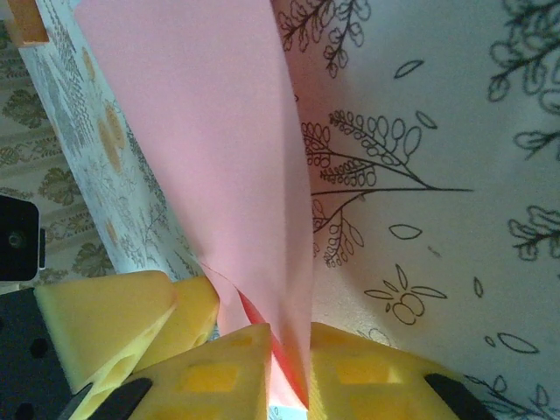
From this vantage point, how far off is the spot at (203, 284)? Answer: Around 161 mm
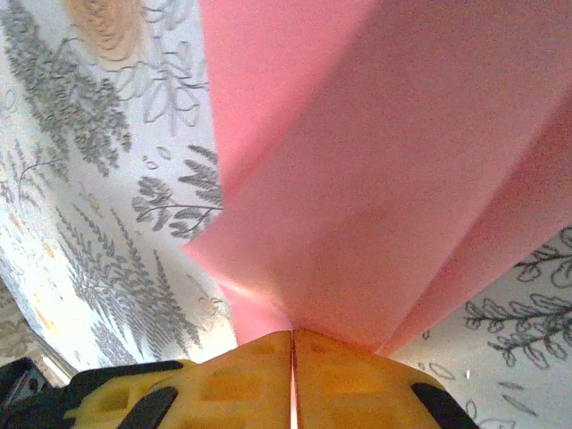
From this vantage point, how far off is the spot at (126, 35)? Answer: Around 91 mm
